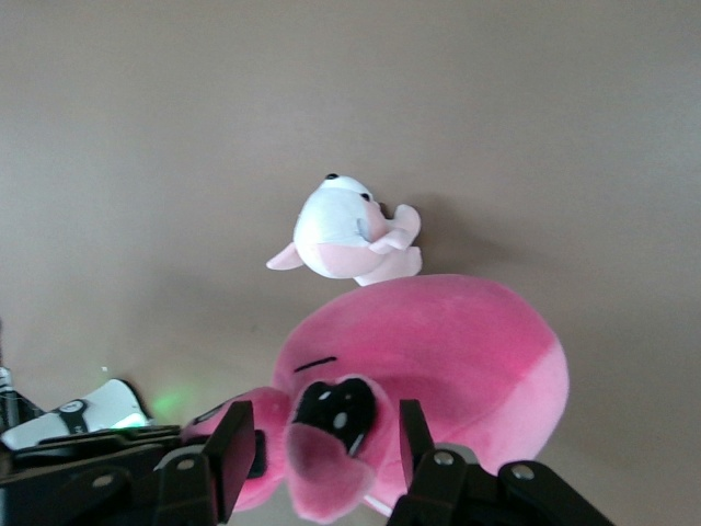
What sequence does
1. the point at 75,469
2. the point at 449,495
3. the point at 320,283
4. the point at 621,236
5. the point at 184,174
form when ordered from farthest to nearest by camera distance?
1. the point at 184,174
2. the point at 320,283
3. the point at 621,236
4. the point at 75,469
5. the point at 449,495

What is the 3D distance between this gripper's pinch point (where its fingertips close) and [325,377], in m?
0.036

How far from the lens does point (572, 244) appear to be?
47.3cm

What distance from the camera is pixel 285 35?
616 mm

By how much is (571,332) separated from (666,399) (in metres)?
0.114

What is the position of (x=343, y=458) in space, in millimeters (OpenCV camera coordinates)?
(-3, 68, 148)

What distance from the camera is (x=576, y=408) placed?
500mm

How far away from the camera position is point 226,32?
0.670 metres

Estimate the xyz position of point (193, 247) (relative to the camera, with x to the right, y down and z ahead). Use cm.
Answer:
(-30.0, -3.3, 79.4)

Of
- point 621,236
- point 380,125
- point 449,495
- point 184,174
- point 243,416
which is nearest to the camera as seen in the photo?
point 449,495

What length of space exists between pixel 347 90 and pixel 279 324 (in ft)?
1.263

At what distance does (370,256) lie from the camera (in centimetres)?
44.9

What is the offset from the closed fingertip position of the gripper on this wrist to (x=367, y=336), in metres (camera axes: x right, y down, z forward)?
(0.018, -0.025, 0.038)

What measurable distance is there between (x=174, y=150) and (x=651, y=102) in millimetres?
721

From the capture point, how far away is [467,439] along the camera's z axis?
0.576ft

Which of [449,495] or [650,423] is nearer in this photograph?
[449,495]

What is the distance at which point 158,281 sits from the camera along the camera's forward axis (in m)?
0.866

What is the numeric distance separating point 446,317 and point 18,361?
155.6 centimetres

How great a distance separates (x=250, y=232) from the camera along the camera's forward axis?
71.4cm

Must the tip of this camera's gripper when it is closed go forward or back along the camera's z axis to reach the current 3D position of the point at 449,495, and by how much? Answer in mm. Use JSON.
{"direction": "back", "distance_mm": 68}

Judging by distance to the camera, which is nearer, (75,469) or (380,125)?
(75,469)

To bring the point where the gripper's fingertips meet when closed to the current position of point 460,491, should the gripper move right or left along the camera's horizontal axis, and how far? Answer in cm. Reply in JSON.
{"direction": "right", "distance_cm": 3.7}

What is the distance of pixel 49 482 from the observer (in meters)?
0.166

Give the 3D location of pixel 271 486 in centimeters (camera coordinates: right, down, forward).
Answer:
(-3.4, 9.2, 17.5)

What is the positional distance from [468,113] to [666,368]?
35.7cm

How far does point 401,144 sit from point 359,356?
1.363 ft
